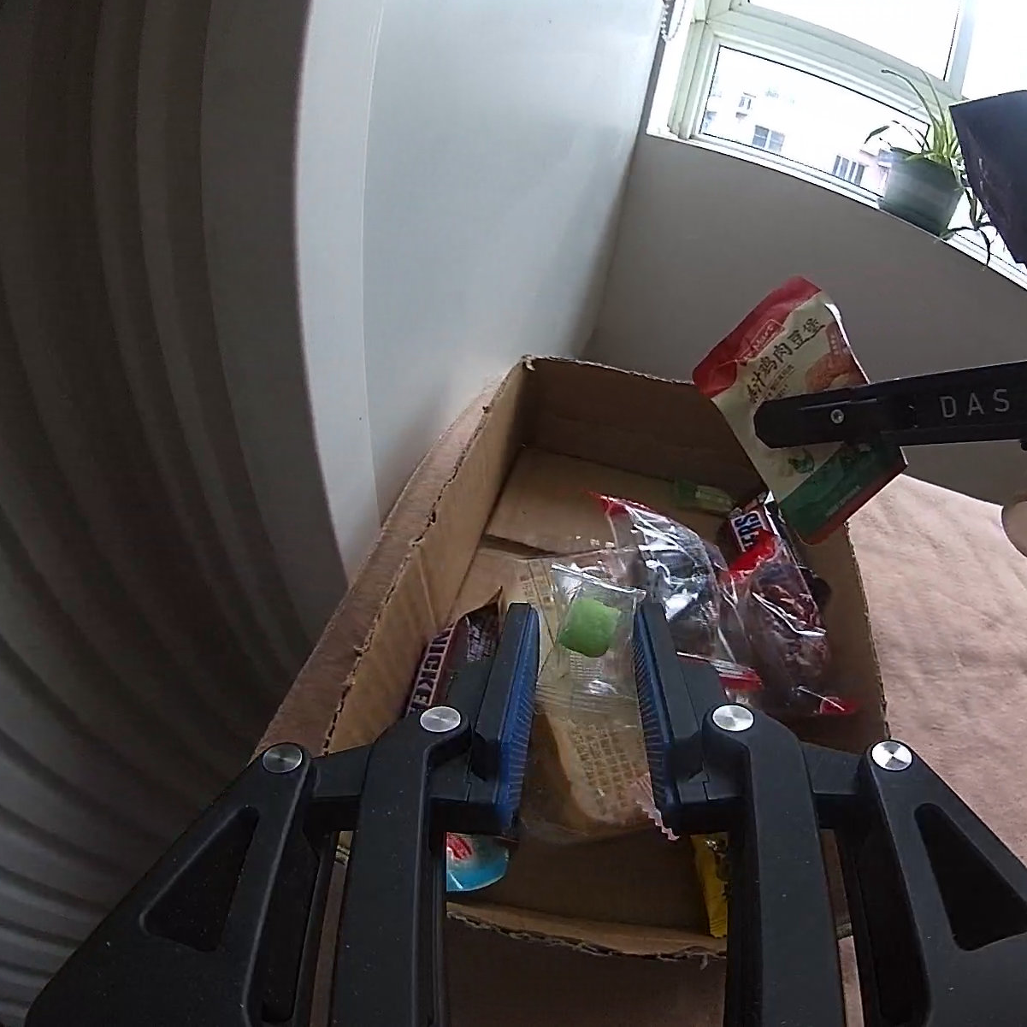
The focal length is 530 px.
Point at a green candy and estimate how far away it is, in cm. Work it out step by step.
Pixel: (590, 628)
Opposite edges: (579, 654), (601, 602)
Size in the image = √((601 − 579)² + (654 − 602)²) = 56 px
True size ≈ 1.3 cm
Distance = focal length × true size ÷ size in the image = 530 × 1.3 ÷ 56 = 12.3 cm
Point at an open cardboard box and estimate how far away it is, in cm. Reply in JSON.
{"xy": [409, 566], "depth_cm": 16.8}
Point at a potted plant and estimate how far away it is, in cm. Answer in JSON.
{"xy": [926, 173], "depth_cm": 57.5}
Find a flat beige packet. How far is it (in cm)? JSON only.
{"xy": [597, 771], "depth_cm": 14.2}
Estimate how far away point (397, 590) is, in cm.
15.9
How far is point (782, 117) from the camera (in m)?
1.106
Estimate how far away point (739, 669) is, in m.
0.171
